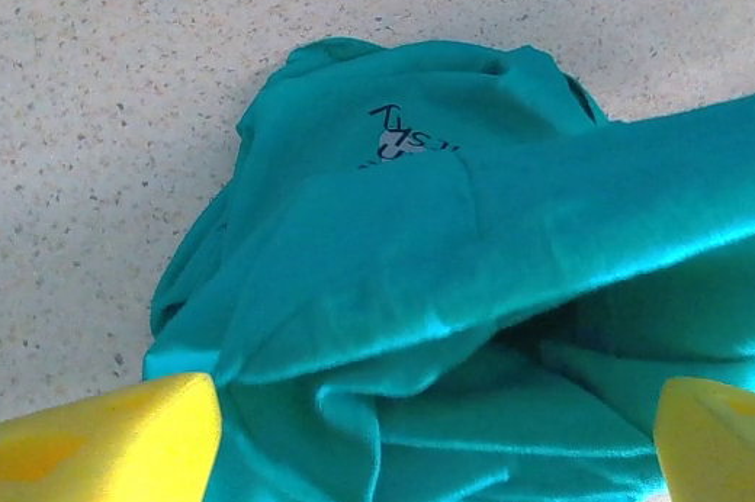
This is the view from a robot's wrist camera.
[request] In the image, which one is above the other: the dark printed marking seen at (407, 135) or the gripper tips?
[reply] the dark printed marking seen at (407, 135)
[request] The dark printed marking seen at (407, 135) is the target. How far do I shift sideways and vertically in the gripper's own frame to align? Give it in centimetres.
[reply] 1.7 cm to the left; 3.7 cm down
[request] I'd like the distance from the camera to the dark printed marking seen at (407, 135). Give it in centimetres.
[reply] 30.9 cm
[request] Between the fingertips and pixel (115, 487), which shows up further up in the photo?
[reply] the fingertips
